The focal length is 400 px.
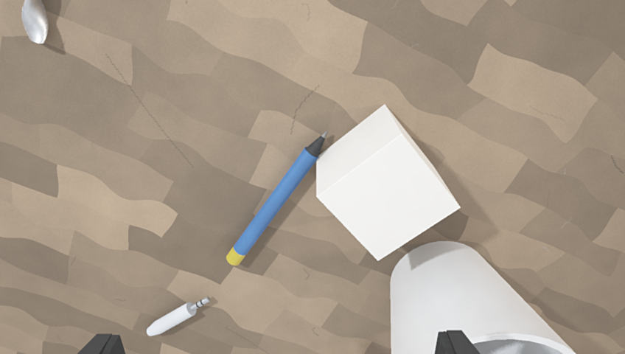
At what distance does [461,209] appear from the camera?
0.217 m

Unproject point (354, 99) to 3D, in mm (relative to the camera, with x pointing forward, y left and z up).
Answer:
(192, -20, 37)

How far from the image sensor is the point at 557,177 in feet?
0.685

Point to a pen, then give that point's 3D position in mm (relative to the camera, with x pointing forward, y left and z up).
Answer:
(276, 200), at (206, 19, -12)

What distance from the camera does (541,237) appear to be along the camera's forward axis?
225mm

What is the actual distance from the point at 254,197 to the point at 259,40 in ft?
0.264

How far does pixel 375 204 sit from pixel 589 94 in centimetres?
11.9

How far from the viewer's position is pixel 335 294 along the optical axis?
244 millimetres

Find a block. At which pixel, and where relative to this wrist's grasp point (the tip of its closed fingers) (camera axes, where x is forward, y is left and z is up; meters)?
[382, 184], offset (0.047, -0.038, 0.047)

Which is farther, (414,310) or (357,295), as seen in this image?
(357,295)

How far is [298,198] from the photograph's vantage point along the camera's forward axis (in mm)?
215

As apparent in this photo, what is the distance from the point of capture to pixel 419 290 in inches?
7.64

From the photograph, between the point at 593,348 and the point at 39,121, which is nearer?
the point at 39,121

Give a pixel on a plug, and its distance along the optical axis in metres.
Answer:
(175, 317), 0.242 metres

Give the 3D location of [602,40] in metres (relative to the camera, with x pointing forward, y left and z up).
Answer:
(0.179, -0.130, 0.061)

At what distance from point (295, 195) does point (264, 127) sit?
0.132 feet

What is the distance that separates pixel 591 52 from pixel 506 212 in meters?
0.087

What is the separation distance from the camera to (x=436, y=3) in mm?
173

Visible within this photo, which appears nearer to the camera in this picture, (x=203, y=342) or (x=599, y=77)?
(x=599, y=77)

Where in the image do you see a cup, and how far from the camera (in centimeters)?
(463,303), 17.1 centimeters

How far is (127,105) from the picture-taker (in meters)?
0.194
